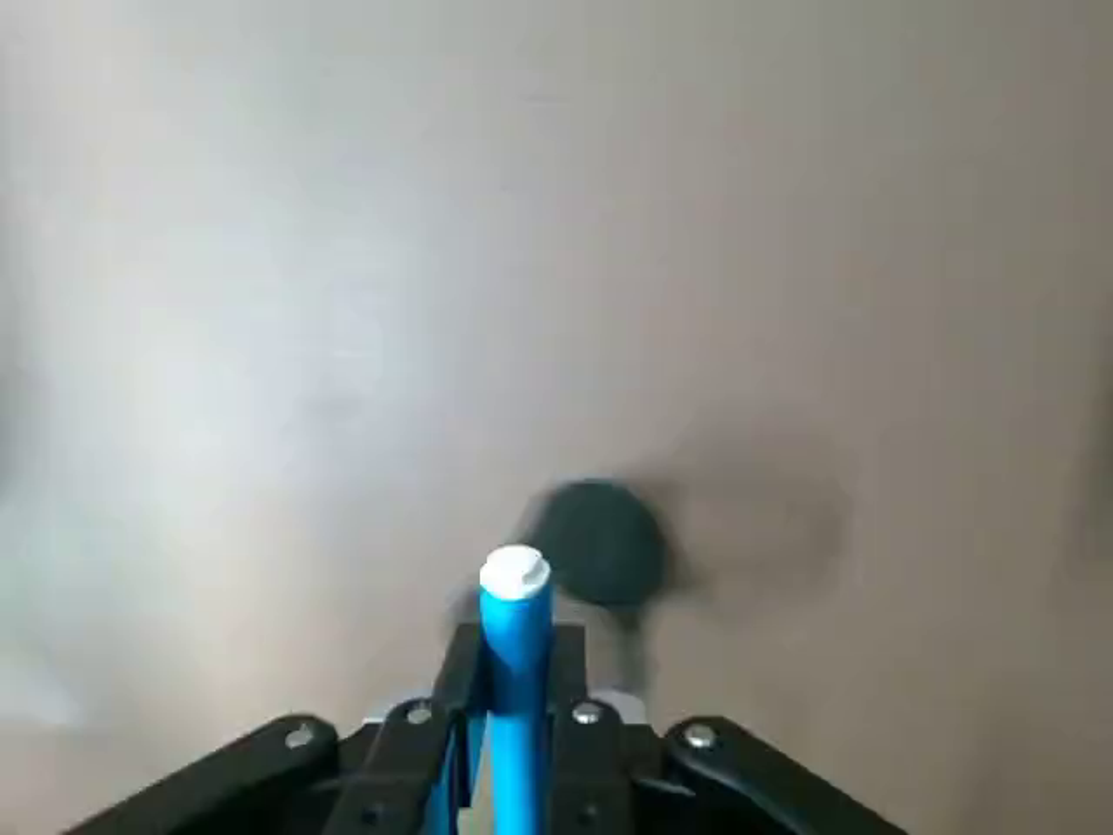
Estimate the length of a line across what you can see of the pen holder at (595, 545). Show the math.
True span ≈ 8.3 cm
Opposite edges: (552, 490), (652, 597)
Apparent span = √((652 − 552)² + (597 − 490)²) = 146 px
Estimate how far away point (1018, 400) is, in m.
0.292
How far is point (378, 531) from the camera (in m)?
0.450
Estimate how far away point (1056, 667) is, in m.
0.324
